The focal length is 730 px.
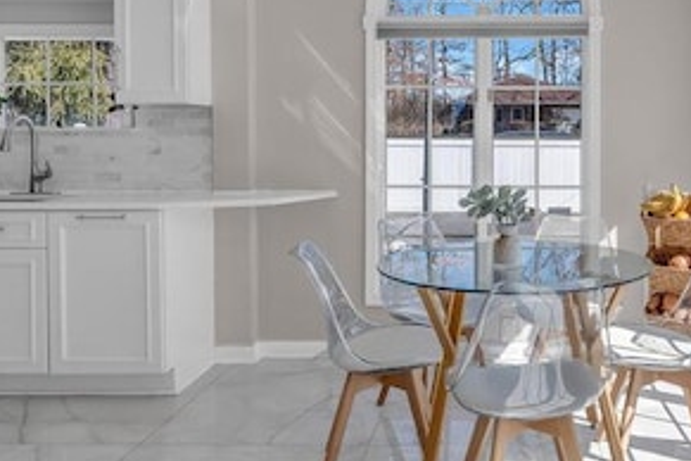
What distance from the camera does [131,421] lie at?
145 inches

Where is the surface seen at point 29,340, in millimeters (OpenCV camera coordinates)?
(-1456, 502, 4008)

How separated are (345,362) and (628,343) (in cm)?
112

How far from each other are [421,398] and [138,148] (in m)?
2.49

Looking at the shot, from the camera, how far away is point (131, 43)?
161 inches

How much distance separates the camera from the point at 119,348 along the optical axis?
3940mm

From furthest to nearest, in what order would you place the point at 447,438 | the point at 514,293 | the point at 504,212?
the point at 447,438 → the point at 504,212 → the point at 514,293

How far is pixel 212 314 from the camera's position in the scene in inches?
174

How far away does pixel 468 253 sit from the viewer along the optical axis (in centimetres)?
293

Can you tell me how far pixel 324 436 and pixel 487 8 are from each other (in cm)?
243

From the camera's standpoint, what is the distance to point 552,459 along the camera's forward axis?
2.91 meters

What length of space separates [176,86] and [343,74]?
87cm

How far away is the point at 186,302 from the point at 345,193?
1.00m

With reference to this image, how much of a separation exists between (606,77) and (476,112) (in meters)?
0.78

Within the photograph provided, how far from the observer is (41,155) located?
4600 mm

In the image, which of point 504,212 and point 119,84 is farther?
point 119,84

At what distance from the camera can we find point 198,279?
14.0ft

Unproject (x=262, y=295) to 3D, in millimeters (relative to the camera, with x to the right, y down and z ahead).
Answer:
(-437, 357, 4467)

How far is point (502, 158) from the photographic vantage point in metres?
4.17

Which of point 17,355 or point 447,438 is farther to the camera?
point 17,355

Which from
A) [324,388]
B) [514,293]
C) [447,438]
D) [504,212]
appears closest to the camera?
[514,293]

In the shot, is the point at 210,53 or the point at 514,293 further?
the point at 210,53

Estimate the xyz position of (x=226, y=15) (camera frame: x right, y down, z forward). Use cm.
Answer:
(-64, -121, 421)
